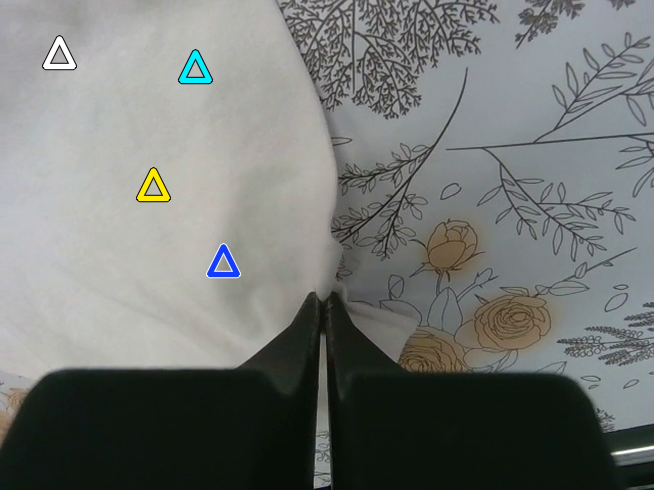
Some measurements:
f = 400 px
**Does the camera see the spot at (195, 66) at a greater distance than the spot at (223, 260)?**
No.

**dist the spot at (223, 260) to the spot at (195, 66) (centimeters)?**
6.6

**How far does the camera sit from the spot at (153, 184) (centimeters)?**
14.2

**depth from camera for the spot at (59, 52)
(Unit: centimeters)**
12.5

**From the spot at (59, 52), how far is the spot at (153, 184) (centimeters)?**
4.8

